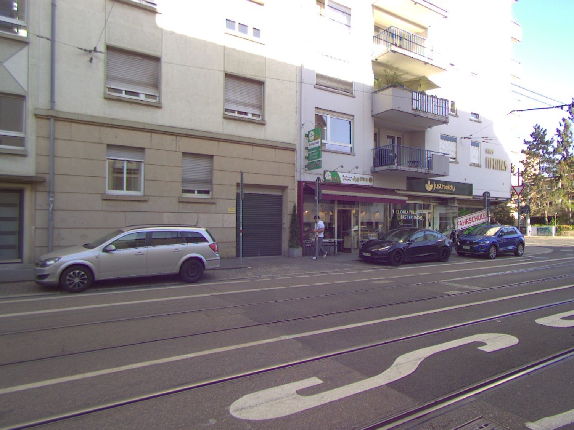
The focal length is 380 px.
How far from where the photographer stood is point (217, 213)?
14897 millimetres

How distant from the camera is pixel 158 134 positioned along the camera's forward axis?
13.8 m

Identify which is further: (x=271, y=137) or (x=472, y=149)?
(x=472, y=149)

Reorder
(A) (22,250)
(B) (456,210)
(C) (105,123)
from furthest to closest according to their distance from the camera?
1. (B) (456,210)
2. (C) (105,123)
3. (A) (22,250)

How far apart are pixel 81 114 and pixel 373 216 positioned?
14.0 metres

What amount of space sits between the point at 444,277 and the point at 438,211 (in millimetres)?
15665

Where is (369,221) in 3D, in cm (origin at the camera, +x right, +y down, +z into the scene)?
(466, 37, 2102)

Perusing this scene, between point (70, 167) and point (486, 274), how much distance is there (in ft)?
43.1

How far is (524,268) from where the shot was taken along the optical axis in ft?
37.9

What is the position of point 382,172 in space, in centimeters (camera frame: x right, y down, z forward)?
(501, -214, 1934)

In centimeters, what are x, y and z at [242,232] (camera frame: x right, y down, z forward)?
(-183, 71, 1579)

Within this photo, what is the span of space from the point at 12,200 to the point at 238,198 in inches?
271

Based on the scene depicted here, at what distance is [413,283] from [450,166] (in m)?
15.5

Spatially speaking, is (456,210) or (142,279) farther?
(456,210)

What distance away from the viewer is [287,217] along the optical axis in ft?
54.0

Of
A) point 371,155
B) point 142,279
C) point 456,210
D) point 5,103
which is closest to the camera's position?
point 142,279

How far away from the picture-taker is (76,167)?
496 inches

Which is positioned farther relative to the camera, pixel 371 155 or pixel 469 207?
pixel 469 207

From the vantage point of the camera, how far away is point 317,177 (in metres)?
15.1

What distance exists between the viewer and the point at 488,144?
24196 mm

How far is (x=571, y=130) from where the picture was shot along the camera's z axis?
5402 cm

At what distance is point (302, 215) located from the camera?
17.9 m

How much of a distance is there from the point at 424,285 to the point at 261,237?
8.82 metres
